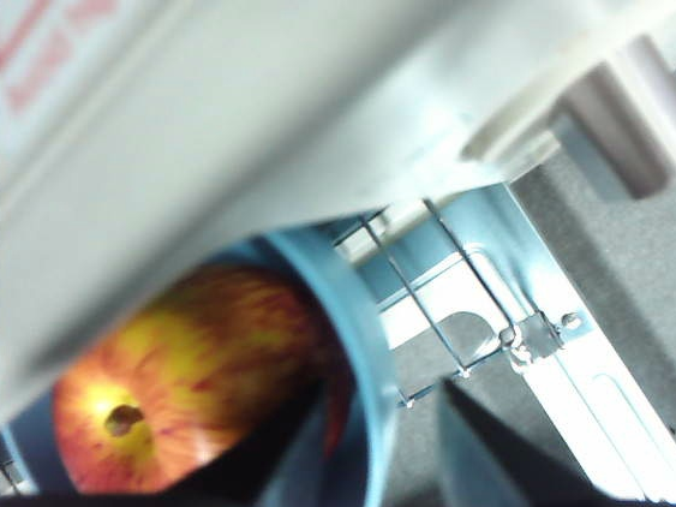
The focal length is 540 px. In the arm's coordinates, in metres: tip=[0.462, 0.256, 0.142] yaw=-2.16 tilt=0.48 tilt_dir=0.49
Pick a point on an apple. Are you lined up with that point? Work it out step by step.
Apple: pixel (209, 359)
Going straight down, the gripper lands at: (385, 391)
Error right in the picture ≈ -0.030 m
Error up in the picture ≈ 0.011 m
Picture right, in the arm's axes = (cos(yaw), sin(yaw)) = (cos(-2.16), sin(-2.16)) = (-0.556, -0.831)
Picture up, in the arm's axes = (-sin(yaw), cos(yaw)) = (0.831, -0.556)
Move = error right × picture right + error up × picture up = -0.030 × (-0.556, -0.831) + 0.011 × (0.831, -0.556) = (0.026, 0.019) m
Goal = tip + move = (0.462, 0.256) + (0.026, 0.019) = (0.488, 0.275) m
Distance to move = √(0.026² + 0.019²) = 0.032 m
Lined up (within 0.02 m)? 0.032 ≥ 0.02, so no
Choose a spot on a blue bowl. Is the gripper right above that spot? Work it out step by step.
Blue bowl: pixel (301, 252)
Going straight down, the gripper lands at: (385, 391)
Error right in the picture ≈ -0.010 m
Error up in the picture ≈ 0.035 m
Picture right, in the arm's axes = (cos(yaw), sin(yaw)) = (cos(-2.16), sin(-2.16)) = (-0.556, -0.831)
Picture up, in the arm's axes = (-sin(yaw), cos(yaw)) = (0.831, -0.556)
Move = error right × picture right + error up × picture up = -0.010 × (-0.556, -0.831) + 0.035 × (0.831, -0.556) = (0.035, -0.011) m
Goal = tip + move = (0.462, 0.256) + (0.035, -0.011) = (0.497, 0.245) m
Distance to move = √(0.035² + (-0.011)²) = 0.037 m
Lined up (within 0.02 m)? 0.037 ≥ 0.02, so no
